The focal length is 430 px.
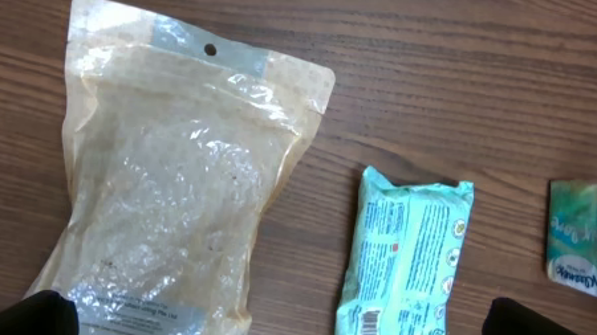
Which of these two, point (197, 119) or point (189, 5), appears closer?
point (197, 119)

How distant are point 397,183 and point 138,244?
0.176m

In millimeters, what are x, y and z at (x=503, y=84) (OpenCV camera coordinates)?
(146, -60, 314)

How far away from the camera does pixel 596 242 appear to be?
29.2 cm

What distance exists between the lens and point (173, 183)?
0.243m

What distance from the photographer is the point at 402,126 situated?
0.995 ft

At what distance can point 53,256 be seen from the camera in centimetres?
23.8

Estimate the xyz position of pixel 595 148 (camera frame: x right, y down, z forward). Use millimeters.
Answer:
(221, -14, 332)

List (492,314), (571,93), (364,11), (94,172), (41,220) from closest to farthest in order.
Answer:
(492,314) → (94,172) → (41,220) → (364,11) → (571,93)

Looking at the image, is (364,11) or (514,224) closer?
(364,11)

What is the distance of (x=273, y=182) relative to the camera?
0.856 ft

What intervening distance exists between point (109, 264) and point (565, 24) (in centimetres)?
34.9

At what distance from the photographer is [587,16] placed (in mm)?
322

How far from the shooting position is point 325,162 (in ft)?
0.970

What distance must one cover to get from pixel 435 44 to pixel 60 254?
27.4cm

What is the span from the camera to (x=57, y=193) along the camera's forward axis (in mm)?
265

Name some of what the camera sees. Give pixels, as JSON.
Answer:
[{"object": "clear pouch", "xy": [167, 191]}]

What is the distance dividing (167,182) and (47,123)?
9.2 cm
